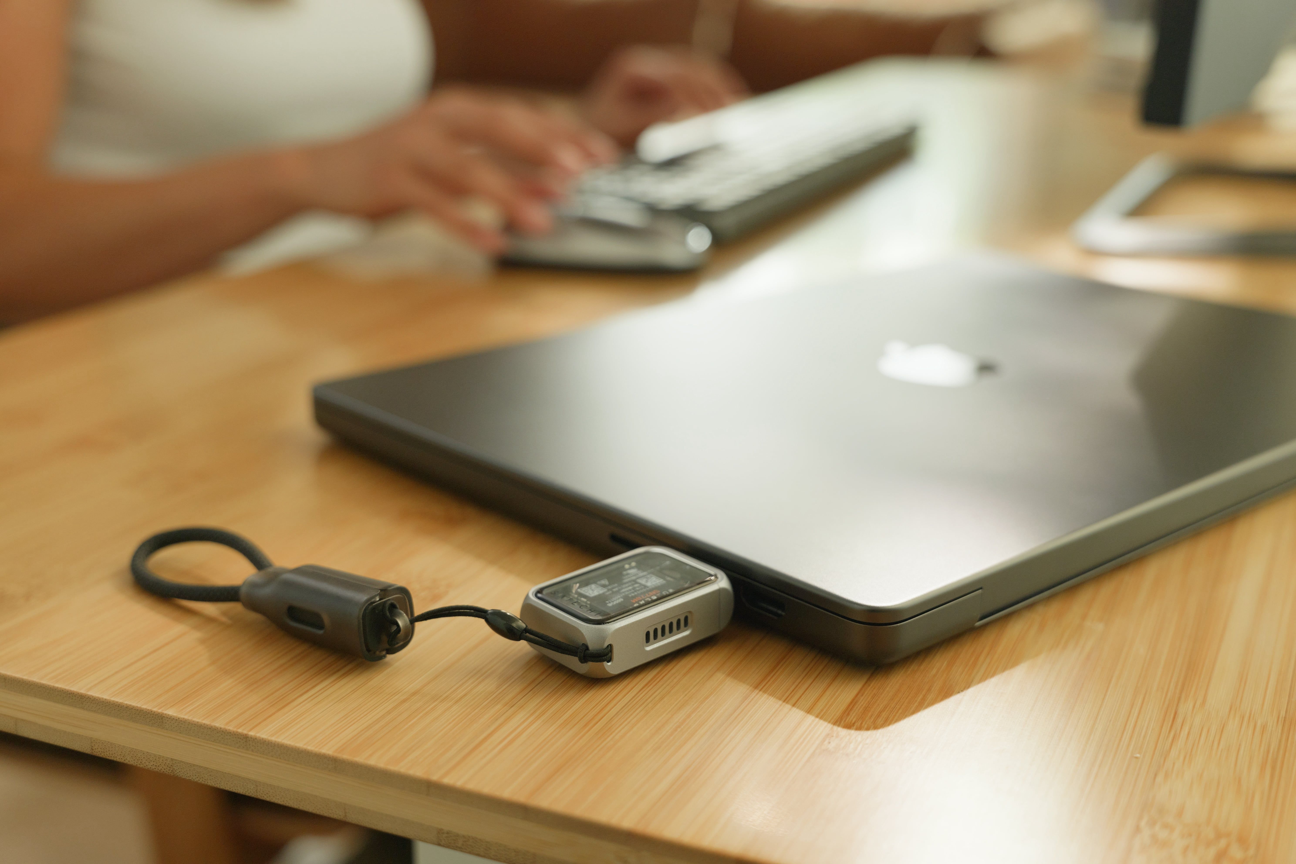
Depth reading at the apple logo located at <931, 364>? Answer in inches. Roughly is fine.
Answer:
28
